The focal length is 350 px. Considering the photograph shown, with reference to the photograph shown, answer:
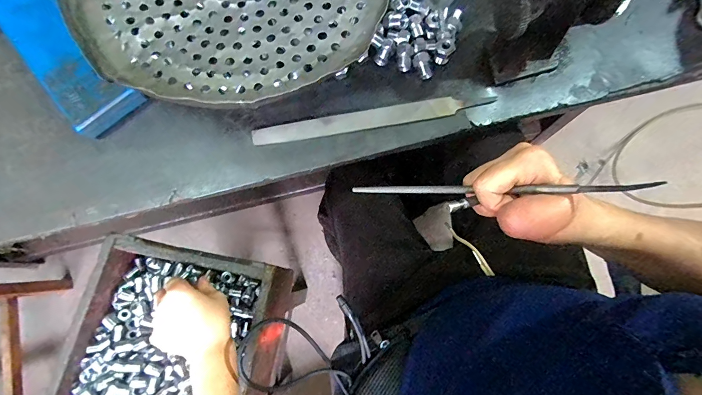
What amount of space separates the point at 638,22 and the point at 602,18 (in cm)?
15.1

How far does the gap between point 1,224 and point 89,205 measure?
0.104m

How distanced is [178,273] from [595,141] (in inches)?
46.71

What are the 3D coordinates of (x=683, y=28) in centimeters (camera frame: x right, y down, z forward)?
(43.8, -22.3, 46.3)

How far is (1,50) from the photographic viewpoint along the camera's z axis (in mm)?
472

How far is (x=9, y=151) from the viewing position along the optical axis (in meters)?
0.445

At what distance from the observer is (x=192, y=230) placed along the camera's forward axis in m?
1.021

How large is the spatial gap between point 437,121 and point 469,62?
3.51 inches

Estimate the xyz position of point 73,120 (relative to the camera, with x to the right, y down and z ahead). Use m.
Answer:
(-0.332, -0.092, 0.419)

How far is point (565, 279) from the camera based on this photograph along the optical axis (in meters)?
0.461

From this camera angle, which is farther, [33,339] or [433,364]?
[33,339]

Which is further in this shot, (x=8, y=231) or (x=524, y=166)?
(x=8, y=231)

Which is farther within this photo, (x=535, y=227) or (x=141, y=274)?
(x=141, y=274)

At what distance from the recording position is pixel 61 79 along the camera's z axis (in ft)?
1.412

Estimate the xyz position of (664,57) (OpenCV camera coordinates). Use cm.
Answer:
(40.4, -18.0, 45.3)

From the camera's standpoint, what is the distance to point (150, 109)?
1.436 ft

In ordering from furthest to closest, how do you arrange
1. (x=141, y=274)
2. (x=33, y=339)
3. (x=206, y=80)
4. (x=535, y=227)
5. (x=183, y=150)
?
(x=33, y=339) > (x=141, y=274) > (x=183, y=150) > (x=206, y=80) > (x=535, y=227)

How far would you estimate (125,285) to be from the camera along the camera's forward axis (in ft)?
1.613

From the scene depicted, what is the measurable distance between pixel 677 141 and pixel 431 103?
1.046m

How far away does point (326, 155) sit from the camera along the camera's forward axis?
17.16 inches

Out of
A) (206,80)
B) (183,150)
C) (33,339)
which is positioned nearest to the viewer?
(206,80)

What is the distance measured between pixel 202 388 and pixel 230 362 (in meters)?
0.034

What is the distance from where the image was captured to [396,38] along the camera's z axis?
17.56 inches
